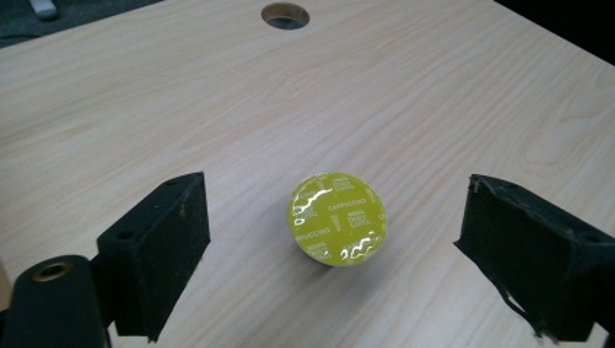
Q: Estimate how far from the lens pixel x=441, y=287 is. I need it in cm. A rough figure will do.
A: 19
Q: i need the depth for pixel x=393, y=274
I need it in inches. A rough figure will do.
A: 7
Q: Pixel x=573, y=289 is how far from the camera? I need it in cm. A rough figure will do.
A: 6
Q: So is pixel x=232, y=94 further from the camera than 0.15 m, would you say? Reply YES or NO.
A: YES.
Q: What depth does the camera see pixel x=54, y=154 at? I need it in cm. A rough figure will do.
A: 21
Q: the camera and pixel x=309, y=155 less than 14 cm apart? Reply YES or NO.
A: NO.
